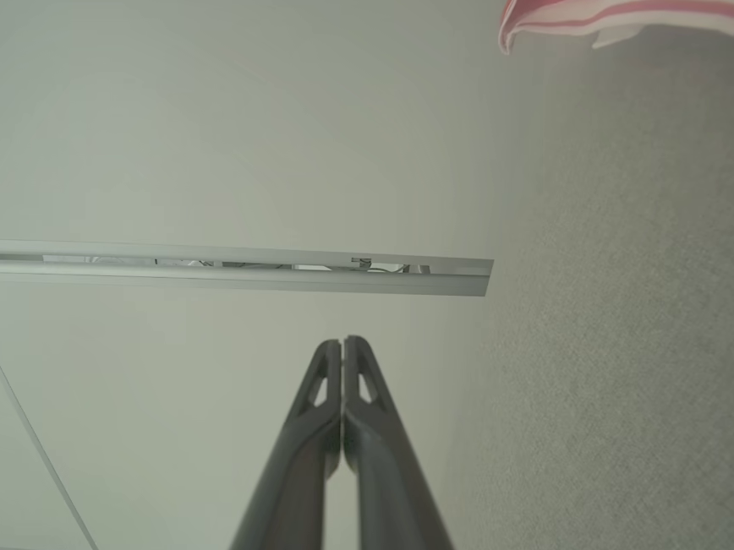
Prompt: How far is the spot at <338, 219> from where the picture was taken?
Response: 73.5 centimeters

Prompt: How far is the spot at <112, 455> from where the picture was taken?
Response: 96.2 centimeters

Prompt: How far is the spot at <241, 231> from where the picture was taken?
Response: 73.8 centimeters

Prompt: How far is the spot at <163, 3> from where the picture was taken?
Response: 58.7 centimeters

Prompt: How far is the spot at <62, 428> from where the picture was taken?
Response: 91.8 centimeters

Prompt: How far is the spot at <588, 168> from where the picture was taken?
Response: 26.9 centimeters

